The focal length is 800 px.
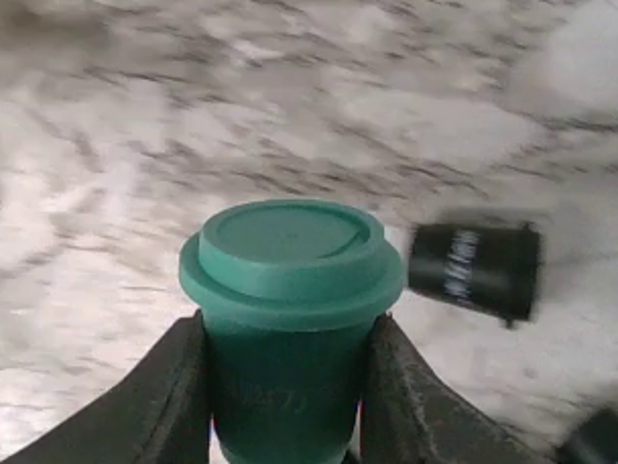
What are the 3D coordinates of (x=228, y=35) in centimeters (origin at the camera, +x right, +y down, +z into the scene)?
(-3.2, -7.8, 31.8)

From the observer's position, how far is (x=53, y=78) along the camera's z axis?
0.329 meters

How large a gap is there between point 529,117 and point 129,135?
0.508 feet

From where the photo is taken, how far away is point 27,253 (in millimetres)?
320

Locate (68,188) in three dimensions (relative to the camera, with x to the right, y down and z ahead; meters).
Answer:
(-0.097, -0.018, 0.321)

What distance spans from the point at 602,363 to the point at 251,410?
0.597ft

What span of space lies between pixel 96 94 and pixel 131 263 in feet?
0.234

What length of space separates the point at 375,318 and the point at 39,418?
216mm

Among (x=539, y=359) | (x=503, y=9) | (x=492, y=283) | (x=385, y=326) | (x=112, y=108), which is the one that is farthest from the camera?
(x=112, y=108)

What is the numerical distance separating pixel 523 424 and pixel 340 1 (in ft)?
0.565

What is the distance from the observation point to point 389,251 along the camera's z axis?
13.2 centimetres

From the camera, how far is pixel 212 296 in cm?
12.3

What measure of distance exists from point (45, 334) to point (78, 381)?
0.076 feet

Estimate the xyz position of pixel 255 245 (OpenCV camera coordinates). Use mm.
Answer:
(-8, 2, 125)

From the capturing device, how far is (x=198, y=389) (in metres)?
0.115

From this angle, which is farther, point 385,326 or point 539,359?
point 539,359

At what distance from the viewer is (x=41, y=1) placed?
1.100ft

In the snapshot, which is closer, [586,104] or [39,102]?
[586,104]

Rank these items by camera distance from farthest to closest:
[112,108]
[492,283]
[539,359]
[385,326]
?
[112,108]
[539,359]
[492,283]
[385,326]

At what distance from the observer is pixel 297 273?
119 millimetres

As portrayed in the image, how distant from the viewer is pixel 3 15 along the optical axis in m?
0.337

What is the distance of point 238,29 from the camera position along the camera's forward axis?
1.043ft

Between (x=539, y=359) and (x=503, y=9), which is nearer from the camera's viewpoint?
(x=539, y=359)
